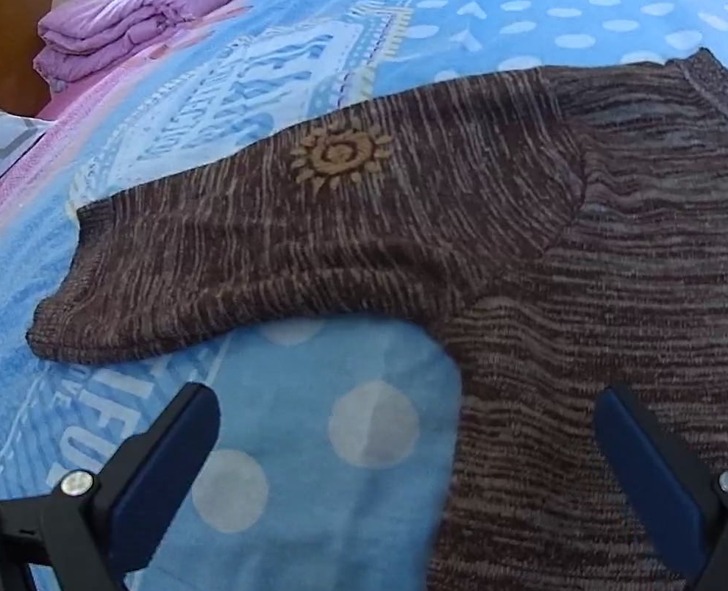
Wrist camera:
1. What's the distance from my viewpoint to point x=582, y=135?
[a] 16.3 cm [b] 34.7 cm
a
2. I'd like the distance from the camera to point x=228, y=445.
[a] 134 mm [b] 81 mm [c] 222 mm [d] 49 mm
a
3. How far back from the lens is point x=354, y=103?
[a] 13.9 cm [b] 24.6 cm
b
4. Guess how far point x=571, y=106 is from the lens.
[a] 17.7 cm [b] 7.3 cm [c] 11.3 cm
a
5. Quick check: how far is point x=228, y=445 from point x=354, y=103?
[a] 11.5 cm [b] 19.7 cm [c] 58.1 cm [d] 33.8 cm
b
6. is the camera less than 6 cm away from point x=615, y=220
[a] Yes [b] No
b
